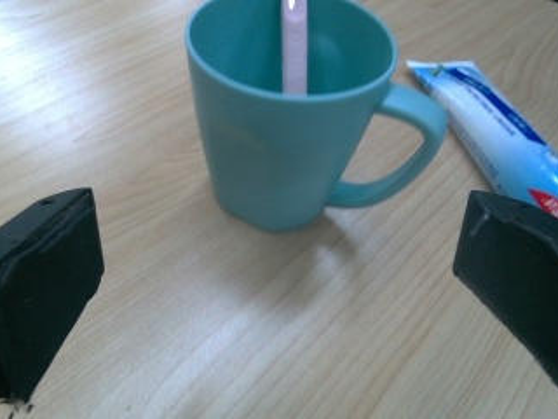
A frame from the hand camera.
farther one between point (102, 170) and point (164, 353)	point (102, 170)
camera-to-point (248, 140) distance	15.7 cm
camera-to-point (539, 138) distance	24.2 cm
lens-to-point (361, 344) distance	18.7 cm
